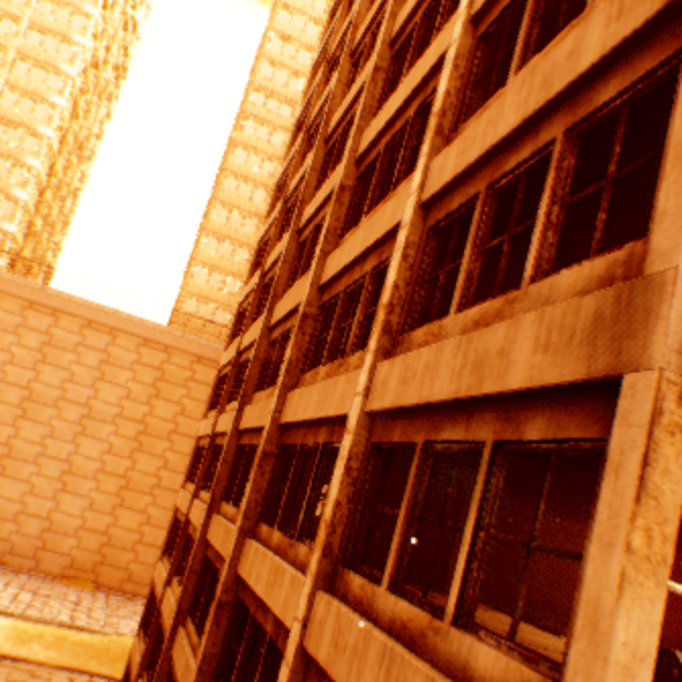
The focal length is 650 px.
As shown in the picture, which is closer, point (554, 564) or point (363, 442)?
point (363, 442)

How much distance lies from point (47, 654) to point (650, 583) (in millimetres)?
33570

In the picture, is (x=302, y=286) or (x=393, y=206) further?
(x=302, y=286)

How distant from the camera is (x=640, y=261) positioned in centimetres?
464

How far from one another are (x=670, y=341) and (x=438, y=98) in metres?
6.87

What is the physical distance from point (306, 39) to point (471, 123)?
6204 cm

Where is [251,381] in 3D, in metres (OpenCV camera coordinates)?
(-2.55, 1.20, 18.20)

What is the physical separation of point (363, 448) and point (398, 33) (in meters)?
10.5

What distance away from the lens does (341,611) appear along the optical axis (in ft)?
23.0

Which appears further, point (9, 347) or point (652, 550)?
point (9, 347)

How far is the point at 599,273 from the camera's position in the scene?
198 inches

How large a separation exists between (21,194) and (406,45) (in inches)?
1924

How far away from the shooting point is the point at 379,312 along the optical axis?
909 cm

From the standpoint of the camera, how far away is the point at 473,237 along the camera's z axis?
7.48 meters

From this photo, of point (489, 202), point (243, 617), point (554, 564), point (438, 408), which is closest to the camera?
point (438, 408)

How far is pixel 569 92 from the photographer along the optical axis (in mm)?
6382

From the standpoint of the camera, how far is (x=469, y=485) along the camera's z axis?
47.0 feet

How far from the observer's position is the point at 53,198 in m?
64.4

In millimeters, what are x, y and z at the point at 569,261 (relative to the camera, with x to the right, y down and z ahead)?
(3500, -1187, 10320)

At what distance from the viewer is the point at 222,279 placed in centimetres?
5869

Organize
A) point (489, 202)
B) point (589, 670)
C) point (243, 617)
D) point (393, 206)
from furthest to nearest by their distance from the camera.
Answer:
point (243, 617) > point (393, 206) > point (489, 202) > point (589, 670)

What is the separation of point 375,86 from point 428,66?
4.01m

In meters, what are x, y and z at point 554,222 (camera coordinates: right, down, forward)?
(1.92, -1.05, 6.07)
